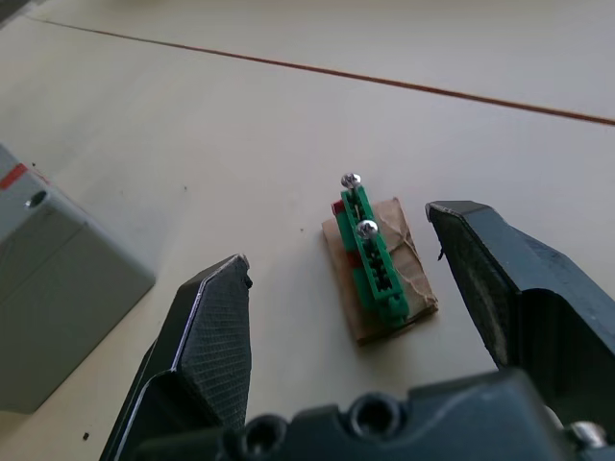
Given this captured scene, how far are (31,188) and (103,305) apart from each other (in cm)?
5.3

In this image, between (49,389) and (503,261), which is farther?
(49,389)

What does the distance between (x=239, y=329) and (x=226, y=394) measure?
0.018m

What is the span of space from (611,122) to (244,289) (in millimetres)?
140

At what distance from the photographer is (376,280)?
0.367 ft

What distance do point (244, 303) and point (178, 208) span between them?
10.5 centimetres

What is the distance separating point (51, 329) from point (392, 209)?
13.6cm

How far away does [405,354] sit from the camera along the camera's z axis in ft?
0.377

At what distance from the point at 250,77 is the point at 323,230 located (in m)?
0.136

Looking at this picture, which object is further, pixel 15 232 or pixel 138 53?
pixel 138 53

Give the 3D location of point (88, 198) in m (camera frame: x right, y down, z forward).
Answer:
(-0.129, -0.016, 0.221)

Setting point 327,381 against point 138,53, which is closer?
point 327,381

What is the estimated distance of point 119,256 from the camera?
149 millimetres

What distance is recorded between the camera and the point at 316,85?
0.206 m

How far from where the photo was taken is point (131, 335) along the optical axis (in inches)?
6.14

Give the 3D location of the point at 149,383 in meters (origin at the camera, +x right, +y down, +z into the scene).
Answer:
(-0.026, 0.026, 0.061)

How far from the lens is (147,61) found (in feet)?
0.996

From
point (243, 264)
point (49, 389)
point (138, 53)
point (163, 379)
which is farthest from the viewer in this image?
point (138, 53)

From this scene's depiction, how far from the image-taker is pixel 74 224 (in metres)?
0.131

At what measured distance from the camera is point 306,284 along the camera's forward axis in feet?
0.455

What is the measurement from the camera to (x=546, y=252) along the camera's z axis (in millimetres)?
67

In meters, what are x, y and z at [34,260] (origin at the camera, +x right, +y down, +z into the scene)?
(-0.093, 0.012, 0.127)

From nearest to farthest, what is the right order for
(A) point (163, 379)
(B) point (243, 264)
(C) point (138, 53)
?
(A) point (163, 379) → (B) point (243, 264) → (C) point (138, 53)
